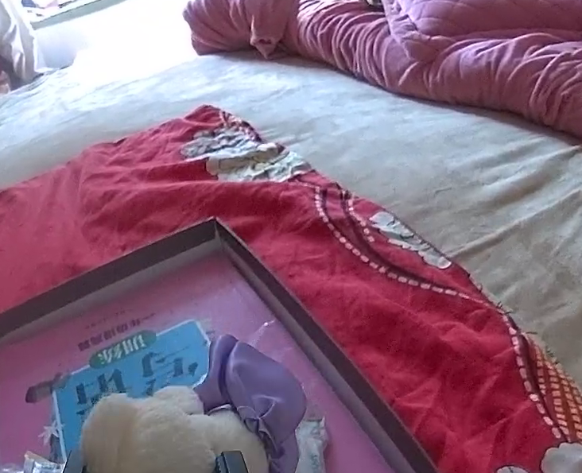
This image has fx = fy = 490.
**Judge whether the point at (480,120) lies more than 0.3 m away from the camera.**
Yes

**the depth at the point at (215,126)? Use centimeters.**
67.5 cm

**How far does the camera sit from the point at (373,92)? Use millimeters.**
729 mm

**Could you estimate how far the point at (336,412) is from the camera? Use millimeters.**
262 mm

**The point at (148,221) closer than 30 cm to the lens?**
No

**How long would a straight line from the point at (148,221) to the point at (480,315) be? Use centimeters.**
32.2 cm

